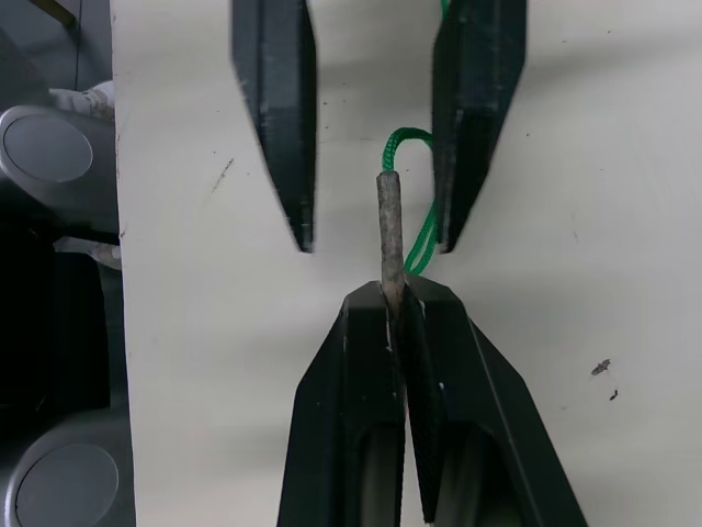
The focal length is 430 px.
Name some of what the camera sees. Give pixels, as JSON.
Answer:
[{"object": "green lace", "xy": [429, 238]}]

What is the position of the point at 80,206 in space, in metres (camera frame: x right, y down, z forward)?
(-0.202, -0.040, 0.318)

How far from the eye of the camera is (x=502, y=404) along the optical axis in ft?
0.205

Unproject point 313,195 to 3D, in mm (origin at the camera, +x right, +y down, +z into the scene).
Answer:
(-8, -13, 88)

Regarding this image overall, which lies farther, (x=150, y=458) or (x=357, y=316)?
(x=150, y=458)

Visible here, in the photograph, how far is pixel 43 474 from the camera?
25.9 centimetres

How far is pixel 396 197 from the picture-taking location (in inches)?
3.78

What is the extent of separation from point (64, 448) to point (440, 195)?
30.1cm

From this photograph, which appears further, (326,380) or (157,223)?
(157,223)

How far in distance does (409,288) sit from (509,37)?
0.051 metres

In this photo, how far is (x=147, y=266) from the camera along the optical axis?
164 millimetres

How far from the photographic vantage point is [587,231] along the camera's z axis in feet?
0.499

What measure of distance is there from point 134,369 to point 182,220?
58 millimetres

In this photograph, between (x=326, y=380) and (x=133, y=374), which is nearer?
(x=326, y=380)

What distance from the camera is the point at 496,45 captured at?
0.258 feet

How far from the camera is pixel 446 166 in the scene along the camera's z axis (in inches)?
3.30

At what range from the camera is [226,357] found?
0.504 feet
